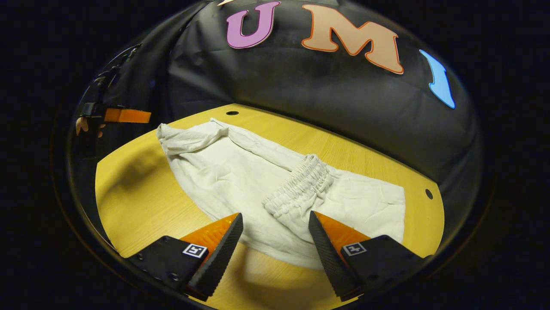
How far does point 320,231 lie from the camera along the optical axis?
0.336 feet

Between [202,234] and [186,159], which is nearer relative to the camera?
[202,234]

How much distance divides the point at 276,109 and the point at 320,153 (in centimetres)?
29.9

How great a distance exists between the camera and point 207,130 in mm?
368

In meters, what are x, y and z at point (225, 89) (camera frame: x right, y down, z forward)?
(-0.276, -0.430, 0.633)

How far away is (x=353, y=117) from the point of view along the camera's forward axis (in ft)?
1.27

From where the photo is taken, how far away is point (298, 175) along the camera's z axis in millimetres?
201

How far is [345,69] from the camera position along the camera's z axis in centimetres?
30.5

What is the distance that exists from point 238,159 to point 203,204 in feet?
0.43

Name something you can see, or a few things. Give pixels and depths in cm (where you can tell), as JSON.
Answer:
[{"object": "table", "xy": [142, 202]}, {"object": "trousers", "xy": [240, 181], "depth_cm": 24.1}]

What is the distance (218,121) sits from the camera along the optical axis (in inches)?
16.52

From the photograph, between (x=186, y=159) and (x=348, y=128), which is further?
(x=348, y=128)

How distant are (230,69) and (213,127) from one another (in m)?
0.37

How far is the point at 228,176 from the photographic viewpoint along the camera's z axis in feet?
0.81

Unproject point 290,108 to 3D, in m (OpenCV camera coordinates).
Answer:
(0.055, -0.215, 0.493)

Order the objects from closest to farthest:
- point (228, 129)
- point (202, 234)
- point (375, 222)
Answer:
point (202, 234), point (375, 222), point (228, 129)

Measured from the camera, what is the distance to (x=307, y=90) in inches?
16.25

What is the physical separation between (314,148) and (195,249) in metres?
0.36
